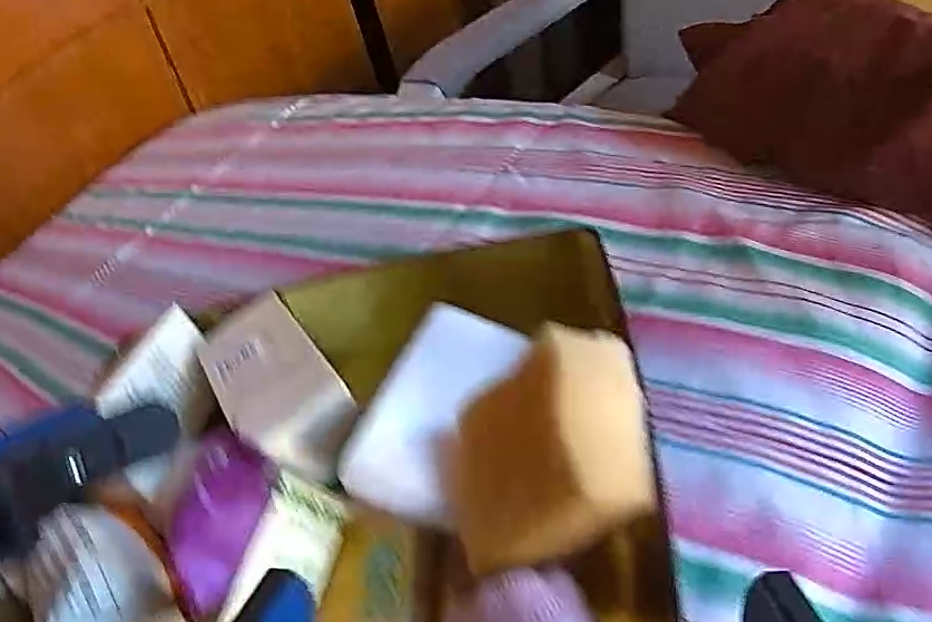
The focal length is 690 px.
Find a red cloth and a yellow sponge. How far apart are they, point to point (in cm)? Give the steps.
Red cloth: at (853, 91), depth ≈ 31.2 cm
Yellow sponge: at (550, 454), depth ≈ 19.9 cm
Difference across the image ≈ 24.6 cm
Depth difference = 31.2 - 19.9 = 11.3 cm
Total distance = sqrt(difference across the image^2 + depth difference^2) = sqrt(24.6^2 + 11.3^2) = 27.1 cm
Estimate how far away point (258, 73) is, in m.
0.98
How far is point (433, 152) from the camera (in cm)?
50.1
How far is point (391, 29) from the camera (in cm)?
114.7
